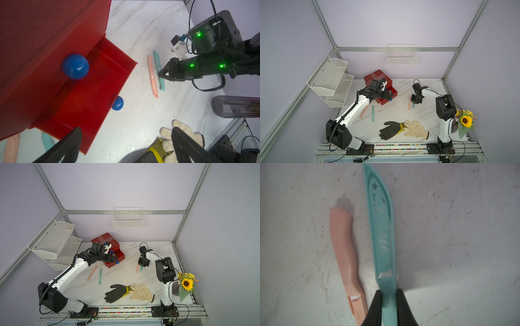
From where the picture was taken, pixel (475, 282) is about 3 in away.
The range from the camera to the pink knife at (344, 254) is 3 in.
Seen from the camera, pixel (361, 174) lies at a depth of 3 in.
